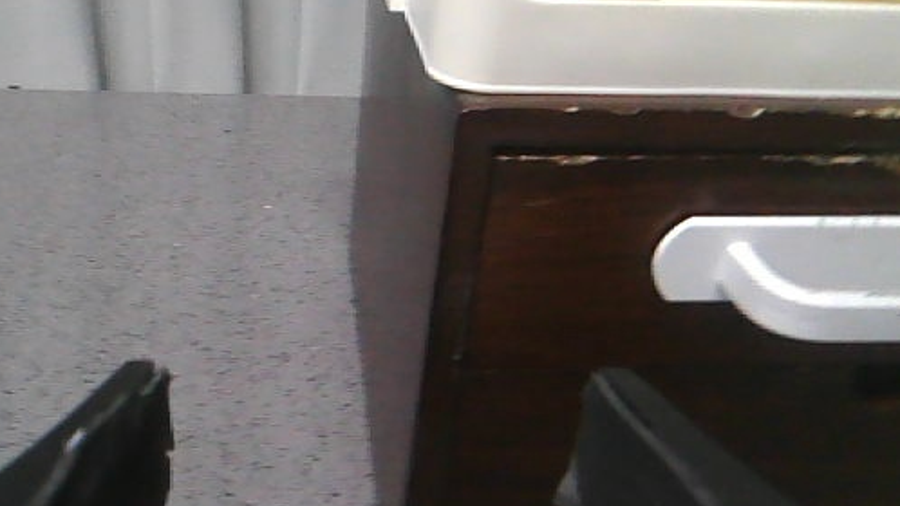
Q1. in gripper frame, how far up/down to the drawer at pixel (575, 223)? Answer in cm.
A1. The gripper's vertical error to the drawer at pixel (575, 223), expressed in its own frame, is 3.7 cm down.

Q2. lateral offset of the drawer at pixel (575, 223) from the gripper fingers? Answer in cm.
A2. From here, 6.3 cm right.

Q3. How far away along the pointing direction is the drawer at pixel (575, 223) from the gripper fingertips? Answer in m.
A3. Approximately 0.150 m.

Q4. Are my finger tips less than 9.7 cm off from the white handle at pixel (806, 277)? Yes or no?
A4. no

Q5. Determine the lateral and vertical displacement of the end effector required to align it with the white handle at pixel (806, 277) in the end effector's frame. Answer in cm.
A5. Move the gripper 13.6 cm right and 5.6 cm down.

